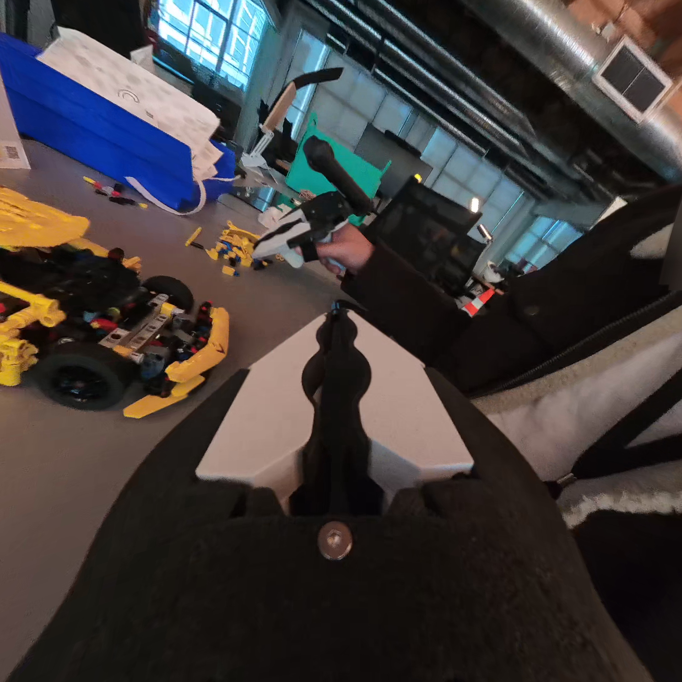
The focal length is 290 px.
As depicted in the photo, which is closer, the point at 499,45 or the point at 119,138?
the point at 119,138

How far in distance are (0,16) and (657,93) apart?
4890mm

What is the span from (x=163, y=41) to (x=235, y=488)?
649.3cm

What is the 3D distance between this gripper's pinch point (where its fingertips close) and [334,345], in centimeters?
20.6

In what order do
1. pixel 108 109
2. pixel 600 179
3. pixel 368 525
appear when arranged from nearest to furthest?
pixel 368 525, pixel 108 109, pixel 600 179

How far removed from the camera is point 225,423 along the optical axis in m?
0.076

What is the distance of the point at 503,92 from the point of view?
4.282m

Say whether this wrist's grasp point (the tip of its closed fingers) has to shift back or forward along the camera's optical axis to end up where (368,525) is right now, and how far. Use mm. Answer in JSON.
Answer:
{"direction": "back", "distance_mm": 101}

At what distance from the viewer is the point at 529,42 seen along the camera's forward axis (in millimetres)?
2688

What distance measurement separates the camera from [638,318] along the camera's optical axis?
0.834 feet

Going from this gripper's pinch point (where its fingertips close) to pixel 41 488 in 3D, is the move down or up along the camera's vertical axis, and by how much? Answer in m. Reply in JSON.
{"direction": "down", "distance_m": 0.085}

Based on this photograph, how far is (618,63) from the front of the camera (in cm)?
254.9

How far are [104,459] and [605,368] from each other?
40.6 cm

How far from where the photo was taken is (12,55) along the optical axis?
1.211 ft

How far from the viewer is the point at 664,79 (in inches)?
101.96

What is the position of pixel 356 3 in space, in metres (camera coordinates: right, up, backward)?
(0.223, 4.976, -4.221)

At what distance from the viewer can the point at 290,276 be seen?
1.626 ft

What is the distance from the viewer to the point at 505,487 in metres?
0.062

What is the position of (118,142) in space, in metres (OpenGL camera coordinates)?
(-0.328, 0.293, -0.421)

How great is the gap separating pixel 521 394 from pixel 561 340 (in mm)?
71

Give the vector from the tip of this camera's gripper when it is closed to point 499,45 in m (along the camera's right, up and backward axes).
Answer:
(2.108, 3.898, -3.642)

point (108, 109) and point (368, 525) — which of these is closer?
point (368, 525)

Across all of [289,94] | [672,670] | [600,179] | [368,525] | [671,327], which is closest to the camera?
[368,525]

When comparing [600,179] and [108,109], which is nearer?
[108,109]

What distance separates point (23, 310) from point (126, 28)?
5.437ft

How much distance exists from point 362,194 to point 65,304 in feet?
1.181

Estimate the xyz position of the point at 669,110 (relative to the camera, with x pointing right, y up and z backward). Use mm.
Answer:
(3241, 2277, -2824)
